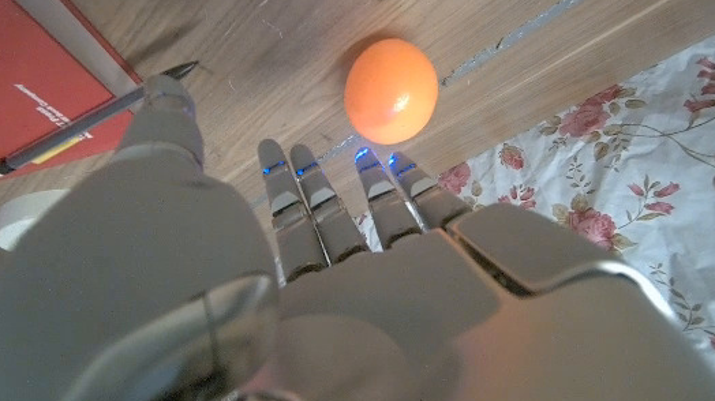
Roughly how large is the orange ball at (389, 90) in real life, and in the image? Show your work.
Physical span ≈ 7.0 cm
Endpoints: (357, 58), (423, 125)
Span in the image = √((423 − 357)² + (125 − 58)²) = 94 px
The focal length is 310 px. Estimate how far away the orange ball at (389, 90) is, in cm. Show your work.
Depth = focal length × physical span ÷ span in the image = 310 × 7.0 ÷ 94 = 23.1 cm
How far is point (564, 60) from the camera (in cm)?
35.9
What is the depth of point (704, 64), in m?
0.416
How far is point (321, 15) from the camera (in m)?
0.215
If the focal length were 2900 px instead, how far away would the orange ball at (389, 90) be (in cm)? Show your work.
Depth = focal length × physical span ÷ span in the image = 2900 × 7.0 ÷ 94 = 216.0 cm
